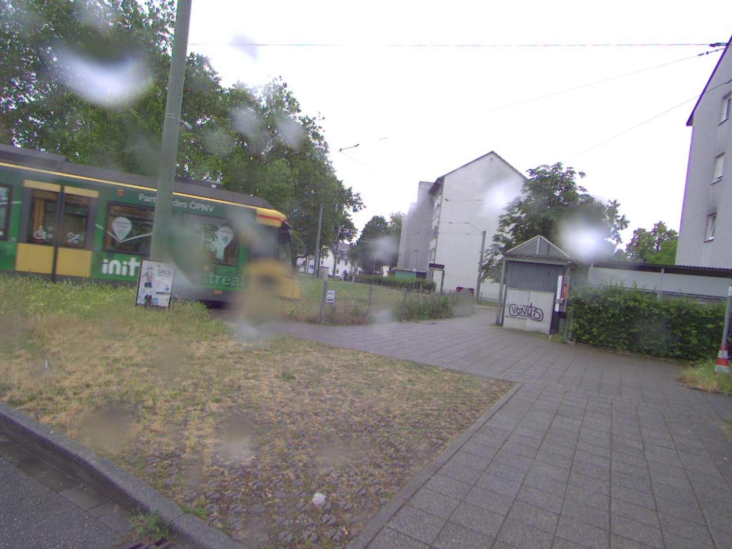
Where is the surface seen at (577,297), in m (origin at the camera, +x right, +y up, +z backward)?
(5.89, -0.63, -12.72)

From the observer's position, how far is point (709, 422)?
6.04m

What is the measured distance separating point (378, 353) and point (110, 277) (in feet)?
24.4

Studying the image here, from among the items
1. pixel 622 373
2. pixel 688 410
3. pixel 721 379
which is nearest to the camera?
pixel 688 410

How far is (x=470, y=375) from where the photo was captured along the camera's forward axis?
7425 mm

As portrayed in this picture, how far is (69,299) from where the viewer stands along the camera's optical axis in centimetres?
774

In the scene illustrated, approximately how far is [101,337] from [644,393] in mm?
8592

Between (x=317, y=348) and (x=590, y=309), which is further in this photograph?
(x=590, y=309)

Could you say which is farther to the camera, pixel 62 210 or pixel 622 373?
pixel 62 210

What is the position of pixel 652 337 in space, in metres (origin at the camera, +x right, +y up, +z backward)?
(7.35, -1.58, -11.77)

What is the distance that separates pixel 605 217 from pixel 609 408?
67.7m

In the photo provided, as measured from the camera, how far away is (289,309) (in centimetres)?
1227

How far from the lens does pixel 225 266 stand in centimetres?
1254

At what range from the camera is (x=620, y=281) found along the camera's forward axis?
13.2 metres

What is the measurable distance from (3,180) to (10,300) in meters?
4.33

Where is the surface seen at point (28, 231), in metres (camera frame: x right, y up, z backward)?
(-7.95, 0.98, -10.44)

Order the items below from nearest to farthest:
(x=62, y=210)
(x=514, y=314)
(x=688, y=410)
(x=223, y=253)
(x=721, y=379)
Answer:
1. (x=688, y=410)
2. (x=721, y=379)
3. (x=62, y=210)
4. (x=223, y=253)
5. (x=514, y=314)

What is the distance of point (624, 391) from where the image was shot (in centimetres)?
733

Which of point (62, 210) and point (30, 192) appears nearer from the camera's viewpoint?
point (62, 210)

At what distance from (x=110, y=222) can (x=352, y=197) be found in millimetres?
37550

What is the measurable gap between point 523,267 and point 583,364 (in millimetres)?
7116

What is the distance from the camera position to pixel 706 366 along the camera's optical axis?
9.14 metres

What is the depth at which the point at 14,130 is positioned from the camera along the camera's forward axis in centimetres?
2640
